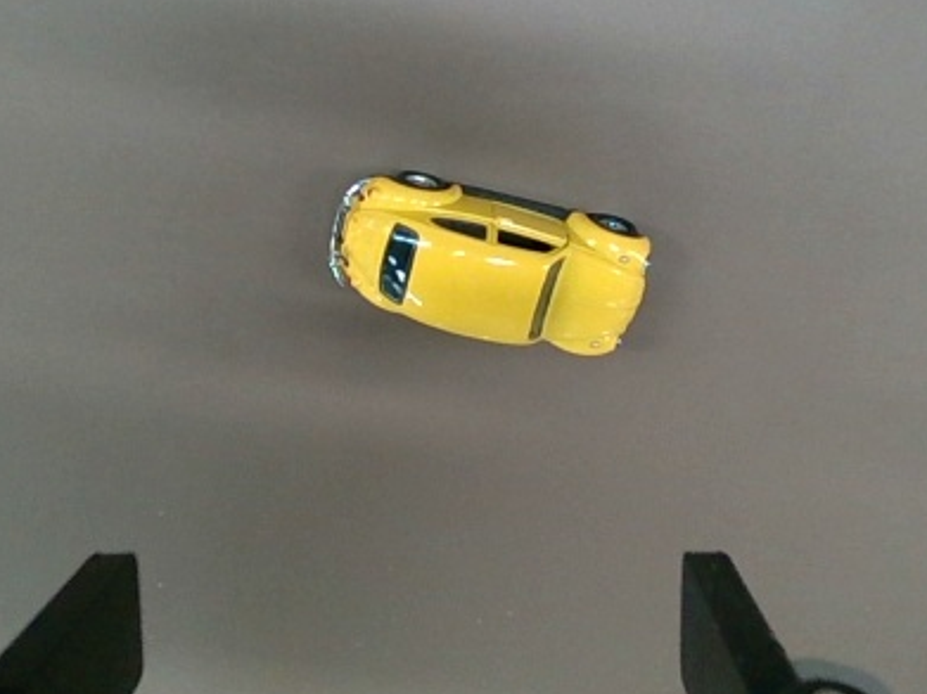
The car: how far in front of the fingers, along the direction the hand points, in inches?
5.0 inches
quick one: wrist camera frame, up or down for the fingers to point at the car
up
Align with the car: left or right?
right
